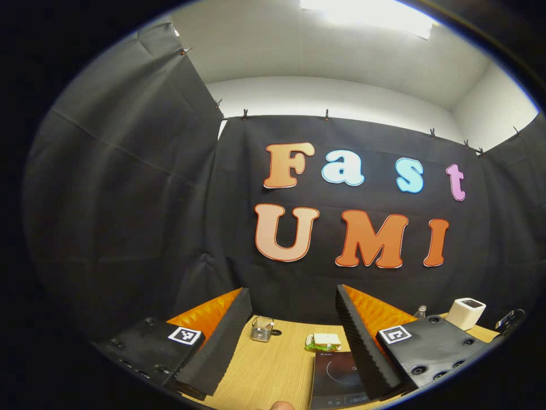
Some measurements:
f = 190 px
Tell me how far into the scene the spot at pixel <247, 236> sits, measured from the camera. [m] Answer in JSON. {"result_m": 0.890}
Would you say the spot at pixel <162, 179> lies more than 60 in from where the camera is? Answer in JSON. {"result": false}
